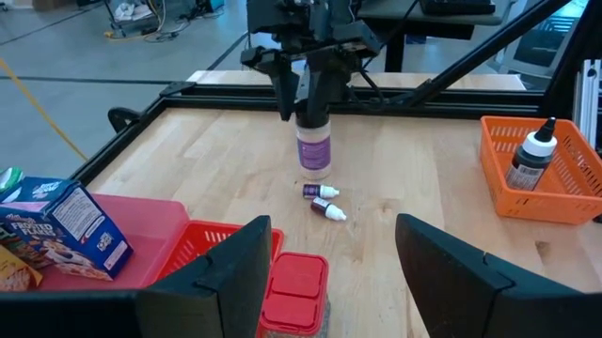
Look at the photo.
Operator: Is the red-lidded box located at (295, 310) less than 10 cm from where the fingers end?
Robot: Nope.
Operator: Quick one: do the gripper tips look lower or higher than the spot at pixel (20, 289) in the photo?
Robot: Higher.
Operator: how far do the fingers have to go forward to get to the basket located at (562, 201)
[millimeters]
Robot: 200 mm.
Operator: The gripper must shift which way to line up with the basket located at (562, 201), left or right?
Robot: Right.
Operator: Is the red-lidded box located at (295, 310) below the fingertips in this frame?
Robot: Yep.
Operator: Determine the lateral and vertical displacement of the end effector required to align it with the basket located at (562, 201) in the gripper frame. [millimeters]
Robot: 270 mm to the right, 86 mm down.
